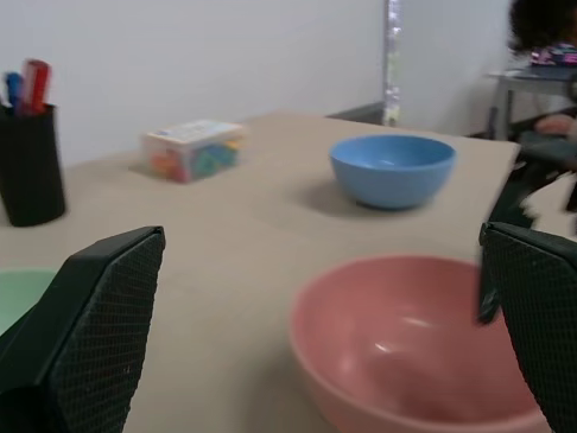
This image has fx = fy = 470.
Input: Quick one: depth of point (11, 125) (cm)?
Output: 43.8 centimeters
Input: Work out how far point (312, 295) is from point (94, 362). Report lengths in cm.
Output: 19.6 centimeters
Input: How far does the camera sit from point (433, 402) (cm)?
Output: 24.2 centimeters
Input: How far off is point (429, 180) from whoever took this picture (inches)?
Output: 17.8 inches
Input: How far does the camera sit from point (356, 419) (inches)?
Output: 7.0 inches
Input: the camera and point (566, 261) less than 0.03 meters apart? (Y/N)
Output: N
